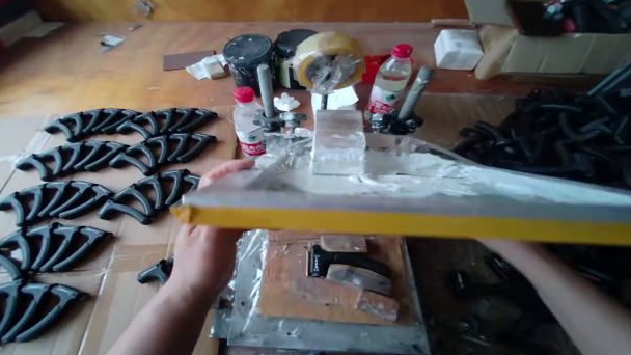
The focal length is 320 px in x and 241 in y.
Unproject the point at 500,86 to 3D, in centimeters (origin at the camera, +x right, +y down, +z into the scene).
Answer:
(48.3, -32.4, 91.7)

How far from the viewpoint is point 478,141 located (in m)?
0.717

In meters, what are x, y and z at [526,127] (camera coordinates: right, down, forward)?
(0.451, -0.146, 0.760)

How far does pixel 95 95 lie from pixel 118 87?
2.82 inches

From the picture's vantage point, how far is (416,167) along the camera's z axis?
39.1 cm

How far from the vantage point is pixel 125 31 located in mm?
1106

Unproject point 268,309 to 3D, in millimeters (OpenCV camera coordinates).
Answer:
(-64, 230, 427)

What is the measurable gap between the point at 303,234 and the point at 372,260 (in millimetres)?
109

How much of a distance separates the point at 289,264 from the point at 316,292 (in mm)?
59

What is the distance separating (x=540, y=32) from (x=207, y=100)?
2.582 feet

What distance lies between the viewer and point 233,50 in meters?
0.725

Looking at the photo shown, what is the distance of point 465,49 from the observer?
2.930ft

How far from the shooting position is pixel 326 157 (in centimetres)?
35.3

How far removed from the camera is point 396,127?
493 millimetres

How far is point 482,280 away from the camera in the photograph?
543 millimetres

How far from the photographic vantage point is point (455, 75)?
976 millimetres
